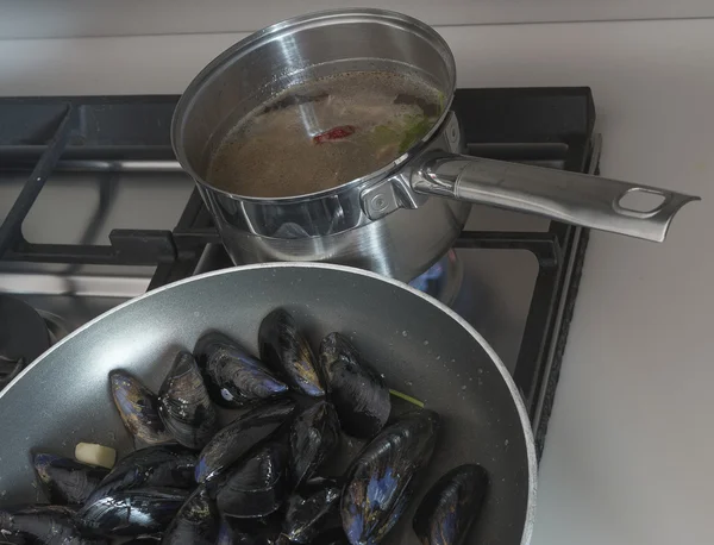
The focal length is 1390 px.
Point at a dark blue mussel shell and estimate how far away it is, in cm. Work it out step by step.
Location: (150, 470)
Opposite edges: (87, 499), (195, 459)
Size in the image = sqrt((195 - 87)^2 + (499 - 459)^2) = 115 px
Physical size ≈ 6.4 cm
Depth = focal length * physical size / size in the image = 1390 * 6.4 / 115 = 77.4 cm
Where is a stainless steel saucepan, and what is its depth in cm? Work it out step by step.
Location: (400, 188)
Opposite edges: (179, 106), (664, 231)
Size in the image = sqrt((664 - 179)^2 + (231 - 106)^2) = 501 px
Physical size ≈ 27.9 cm
Depth = focal length * physical size / size in the image = 1390 * 27.9 / 501 = 77.4 cm
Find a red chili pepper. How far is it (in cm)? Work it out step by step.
Location: (334, 133)
Opposite edges: (313, 141), (356, 127)
Size in the image = sqrt((356 - 313)^2 + (141 - 127)^2) = 45 px
Physical size ≈ 2.7 cm
Depth = focal length * physical size / size in the image = 1390 * 2.7 / 45 = 83.4 cm
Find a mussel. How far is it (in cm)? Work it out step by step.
Location: (132, 511)
Opposite edges: (81, 520), (185, 500)
Size in the image = sqrt((185 - 81)^2 + (520 - 500)^2) = 106 px
Physical size ≈ 5.7 cm
Depth = focal length * physical size / size in the image = 1390 * 5.7 / 106 = 74.7 cm
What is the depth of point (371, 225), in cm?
75.8
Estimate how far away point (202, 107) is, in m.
0.840
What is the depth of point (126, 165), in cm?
98.4
